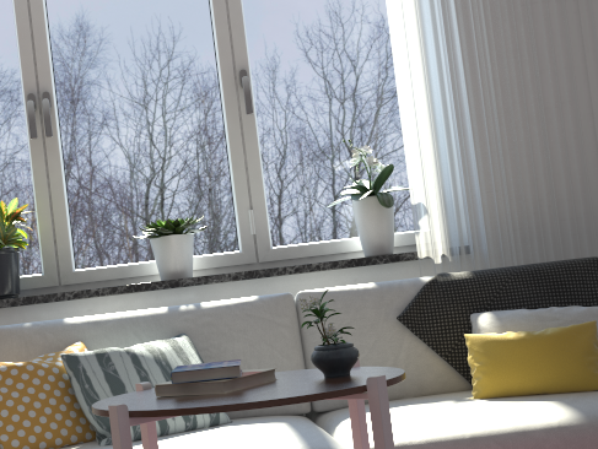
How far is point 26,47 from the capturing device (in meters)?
4.12

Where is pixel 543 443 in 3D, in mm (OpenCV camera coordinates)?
(621, 563, 2870)

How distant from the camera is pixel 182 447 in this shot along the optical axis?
2939 mm

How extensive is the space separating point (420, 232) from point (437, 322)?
0.47 meters

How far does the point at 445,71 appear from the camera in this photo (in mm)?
4004

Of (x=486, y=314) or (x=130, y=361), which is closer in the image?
(x=130, y=361)

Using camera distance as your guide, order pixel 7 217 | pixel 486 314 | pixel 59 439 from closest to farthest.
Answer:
pixel 59 439, pixel 486 314, pixel 7 217

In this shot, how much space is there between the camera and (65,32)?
4.18m

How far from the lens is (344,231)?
14.0ft

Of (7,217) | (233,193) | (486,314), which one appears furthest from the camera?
(233,193)

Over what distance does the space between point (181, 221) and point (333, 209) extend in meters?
0.64

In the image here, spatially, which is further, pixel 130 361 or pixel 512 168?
pixel 512 168

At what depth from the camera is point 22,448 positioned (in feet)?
10.0

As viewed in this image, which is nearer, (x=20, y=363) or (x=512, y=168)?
(x=20, y=363)

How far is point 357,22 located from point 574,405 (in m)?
1.89

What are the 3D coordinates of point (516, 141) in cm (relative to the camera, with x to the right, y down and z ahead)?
(77, -30, 403)

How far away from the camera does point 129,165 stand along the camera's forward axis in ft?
13.7

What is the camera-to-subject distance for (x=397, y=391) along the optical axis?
11.7 feet

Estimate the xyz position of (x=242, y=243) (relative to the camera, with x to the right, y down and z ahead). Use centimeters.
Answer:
(-22, 7, 417)

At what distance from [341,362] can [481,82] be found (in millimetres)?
2141

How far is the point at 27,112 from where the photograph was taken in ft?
13.2

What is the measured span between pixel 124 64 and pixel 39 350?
127cm

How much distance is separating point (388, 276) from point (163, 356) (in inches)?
40.8
